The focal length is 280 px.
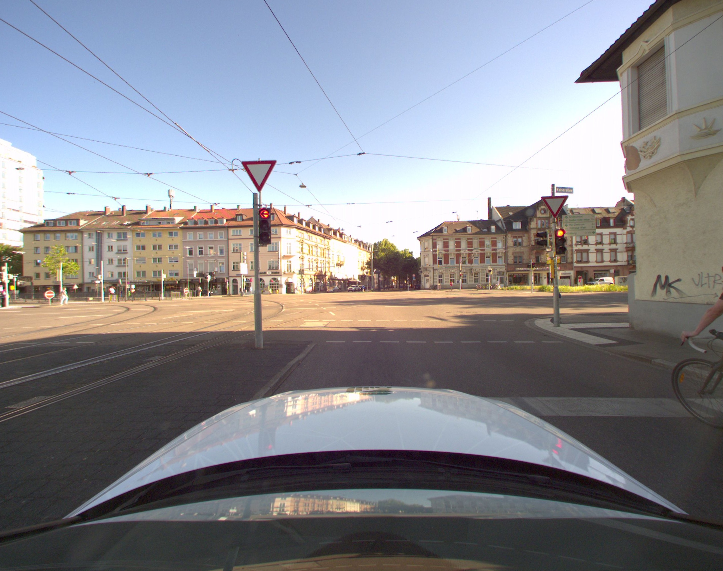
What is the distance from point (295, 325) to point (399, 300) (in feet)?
43.9

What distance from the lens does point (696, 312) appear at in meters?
2.75

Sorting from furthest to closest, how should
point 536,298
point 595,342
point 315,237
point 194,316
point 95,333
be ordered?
point 315,237
point 536,298
point 194,316
point 95,333
point 595,342

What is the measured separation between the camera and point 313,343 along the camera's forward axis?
699 cm

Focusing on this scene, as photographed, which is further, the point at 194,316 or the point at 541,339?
the point at 194,316

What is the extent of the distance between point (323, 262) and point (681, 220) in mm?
69264

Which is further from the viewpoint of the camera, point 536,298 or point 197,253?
point 197,253

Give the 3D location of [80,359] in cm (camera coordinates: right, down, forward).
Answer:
(-565, 146, 567)

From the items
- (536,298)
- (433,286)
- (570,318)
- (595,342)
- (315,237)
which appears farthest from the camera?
(315,237)

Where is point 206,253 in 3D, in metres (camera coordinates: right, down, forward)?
(-32.59, -6.73, 58.71)

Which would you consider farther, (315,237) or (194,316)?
(315,237)

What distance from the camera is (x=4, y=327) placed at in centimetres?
1174

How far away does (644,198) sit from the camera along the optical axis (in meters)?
7.12

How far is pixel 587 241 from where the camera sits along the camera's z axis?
6018 centimetres

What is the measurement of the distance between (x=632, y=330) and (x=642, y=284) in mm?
1241

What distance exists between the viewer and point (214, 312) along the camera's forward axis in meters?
15.1

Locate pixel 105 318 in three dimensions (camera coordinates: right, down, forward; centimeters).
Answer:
(-1253, 158, 1374)

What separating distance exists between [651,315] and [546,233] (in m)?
3.39

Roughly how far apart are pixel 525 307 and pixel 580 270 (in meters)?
55.1

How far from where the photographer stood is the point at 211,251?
63754mm

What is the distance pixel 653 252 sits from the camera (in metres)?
6.97

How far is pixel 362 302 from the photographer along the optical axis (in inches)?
785

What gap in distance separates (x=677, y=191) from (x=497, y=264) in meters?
54.4
